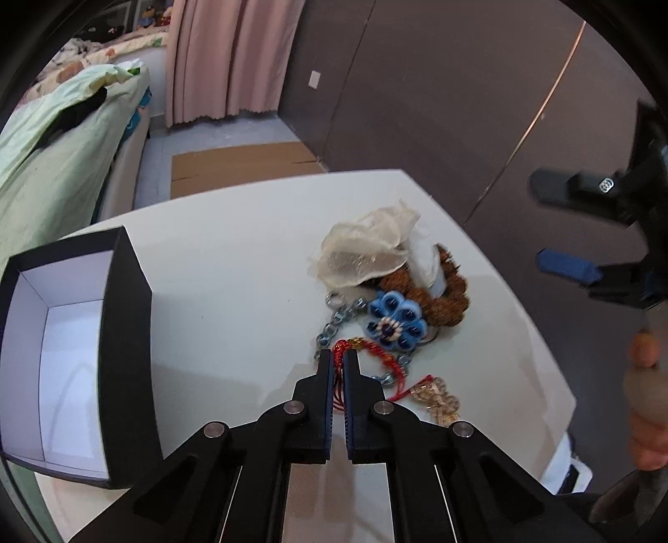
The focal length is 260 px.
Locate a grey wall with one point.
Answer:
[459,84]

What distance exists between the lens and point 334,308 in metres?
0.17

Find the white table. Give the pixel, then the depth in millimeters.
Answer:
[234,259], 171 millimeters

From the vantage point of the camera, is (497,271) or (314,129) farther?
(314,129)

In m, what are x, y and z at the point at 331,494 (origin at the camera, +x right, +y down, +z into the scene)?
(-0.002, 0.107, 0.103)

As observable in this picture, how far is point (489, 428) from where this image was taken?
0.14 metres

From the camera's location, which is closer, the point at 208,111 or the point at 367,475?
the point at 367,475

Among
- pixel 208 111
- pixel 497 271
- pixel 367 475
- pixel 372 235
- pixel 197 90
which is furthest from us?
pixel 208 111

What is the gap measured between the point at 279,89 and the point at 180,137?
64.2 cm

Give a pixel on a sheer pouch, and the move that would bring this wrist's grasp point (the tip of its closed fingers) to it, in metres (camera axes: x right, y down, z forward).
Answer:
[368,255], offset (0.020, -0.057, 0.027)

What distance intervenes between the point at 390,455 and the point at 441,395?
102 mm

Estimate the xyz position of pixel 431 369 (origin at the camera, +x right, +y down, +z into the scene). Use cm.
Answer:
(6.6, 5.4, 16.2)

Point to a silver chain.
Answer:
(334, 322)

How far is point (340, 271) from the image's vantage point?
0.17 meters

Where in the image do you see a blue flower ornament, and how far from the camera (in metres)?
(395,324), 0.149 metres

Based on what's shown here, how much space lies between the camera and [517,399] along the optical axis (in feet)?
0.53

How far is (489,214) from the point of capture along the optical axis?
0.53 meters

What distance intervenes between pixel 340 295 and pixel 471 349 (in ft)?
0.37

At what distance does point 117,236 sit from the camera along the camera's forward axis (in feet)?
0.29

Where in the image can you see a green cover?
[54, 150]

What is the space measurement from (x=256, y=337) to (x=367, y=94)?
0.95 metres

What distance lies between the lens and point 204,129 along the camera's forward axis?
1.11 meters

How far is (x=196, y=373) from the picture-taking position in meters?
0.12
